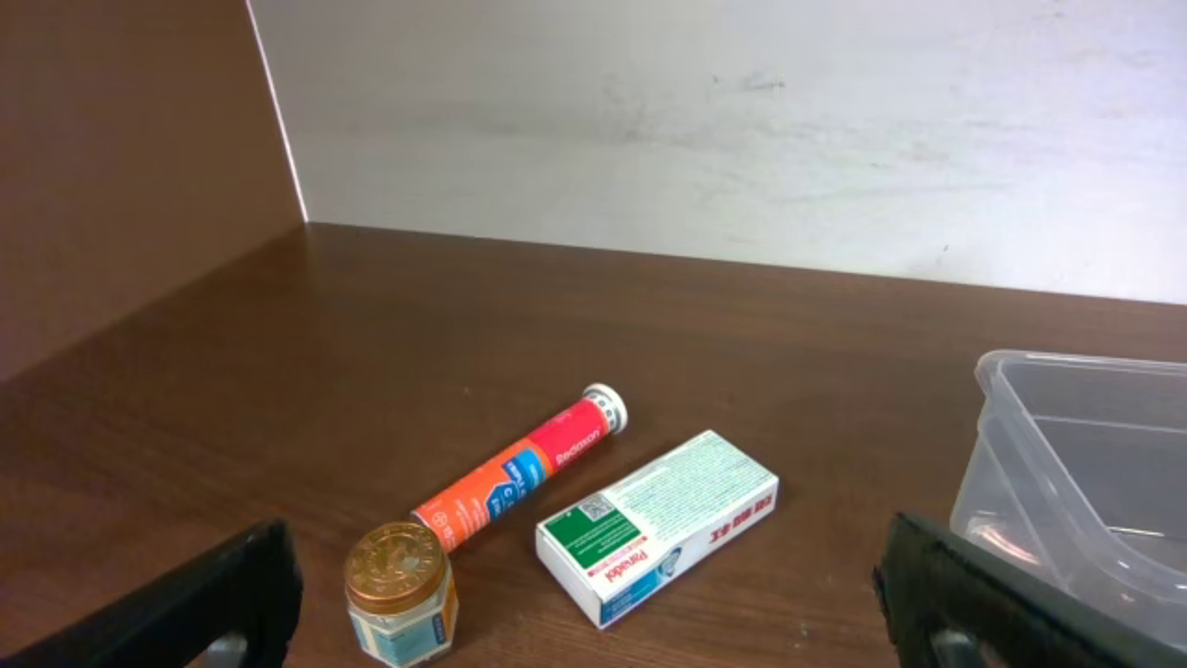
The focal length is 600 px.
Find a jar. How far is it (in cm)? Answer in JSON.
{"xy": [401, 596], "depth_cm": 22.9}
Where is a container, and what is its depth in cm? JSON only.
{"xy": [1095, 540], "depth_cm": 18.9}
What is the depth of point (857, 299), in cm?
54.2
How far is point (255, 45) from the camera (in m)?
0.648
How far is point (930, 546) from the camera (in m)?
0.082
